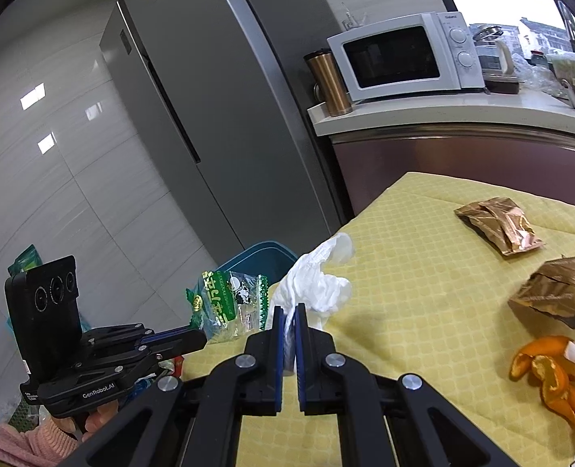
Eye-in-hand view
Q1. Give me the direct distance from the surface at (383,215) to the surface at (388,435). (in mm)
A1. 303 mm

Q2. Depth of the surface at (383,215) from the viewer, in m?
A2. 0.32 m

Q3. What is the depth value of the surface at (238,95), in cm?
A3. 62 cm

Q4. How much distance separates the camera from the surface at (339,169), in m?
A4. 0.77 m

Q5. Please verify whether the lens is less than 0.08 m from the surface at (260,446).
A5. no

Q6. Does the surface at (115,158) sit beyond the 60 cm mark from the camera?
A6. yes

